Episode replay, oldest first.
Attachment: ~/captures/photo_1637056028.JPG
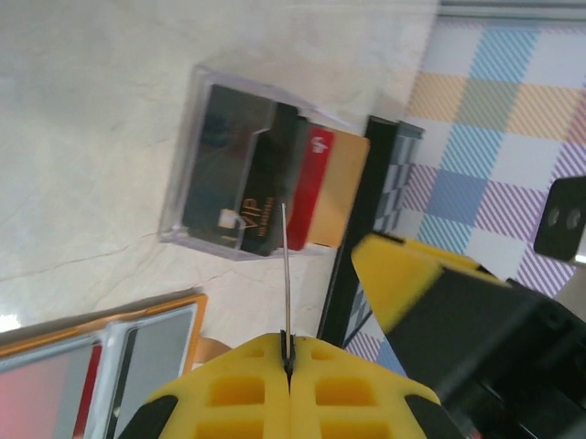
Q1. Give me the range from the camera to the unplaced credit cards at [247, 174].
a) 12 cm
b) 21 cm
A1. b

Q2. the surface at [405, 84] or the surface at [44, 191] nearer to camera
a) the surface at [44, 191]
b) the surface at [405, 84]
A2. a

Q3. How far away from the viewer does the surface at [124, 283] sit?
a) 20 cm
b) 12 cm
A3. a

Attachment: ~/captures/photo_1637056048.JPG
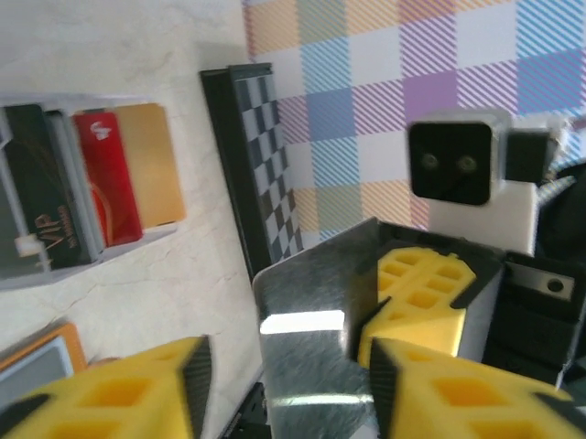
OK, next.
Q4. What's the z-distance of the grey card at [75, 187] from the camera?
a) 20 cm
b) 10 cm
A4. a

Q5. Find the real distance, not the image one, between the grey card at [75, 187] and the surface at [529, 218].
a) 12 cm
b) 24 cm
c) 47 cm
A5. b

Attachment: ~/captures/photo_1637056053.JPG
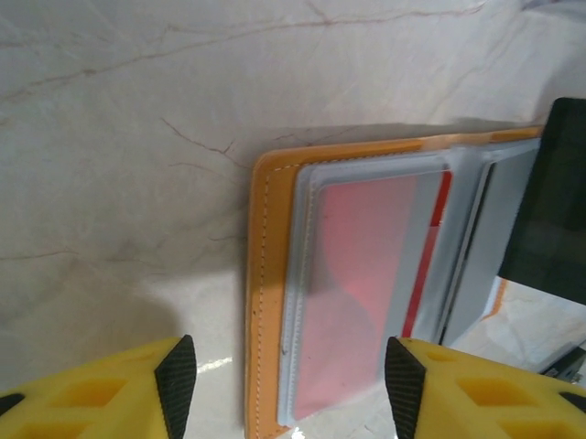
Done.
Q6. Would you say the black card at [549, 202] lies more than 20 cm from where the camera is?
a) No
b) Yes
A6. a

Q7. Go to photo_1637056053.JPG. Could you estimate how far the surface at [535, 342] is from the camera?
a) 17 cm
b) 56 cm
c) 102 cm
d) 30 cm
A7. d

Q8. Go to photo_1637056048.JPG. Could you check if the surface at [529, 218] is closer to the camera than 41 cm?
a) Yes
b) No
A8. a

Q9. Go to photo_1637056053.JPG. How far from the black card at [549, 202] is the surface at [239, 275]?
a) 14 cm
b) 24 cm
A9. a

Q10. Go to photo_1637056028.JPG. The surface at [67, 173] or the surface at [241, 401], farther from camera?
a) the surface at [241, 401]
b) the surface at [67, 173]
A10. b

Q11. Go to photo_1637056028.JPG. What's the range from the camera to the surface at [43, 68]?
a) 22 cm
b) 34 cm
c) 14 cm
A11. c

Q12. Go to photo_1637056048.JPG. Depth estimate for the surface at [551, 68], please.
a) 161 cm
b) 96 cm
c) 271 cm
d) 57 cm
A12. d

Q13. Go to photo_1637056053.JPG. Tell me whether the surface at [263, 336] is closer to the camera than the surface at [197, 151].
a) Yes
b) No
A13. b

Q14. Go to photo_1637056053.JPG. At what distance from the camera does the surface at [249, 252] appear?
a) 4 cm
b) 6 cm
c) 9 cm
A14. c

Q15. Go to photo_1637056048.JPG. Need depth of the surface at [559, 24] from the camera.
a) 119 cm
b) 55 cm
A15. b

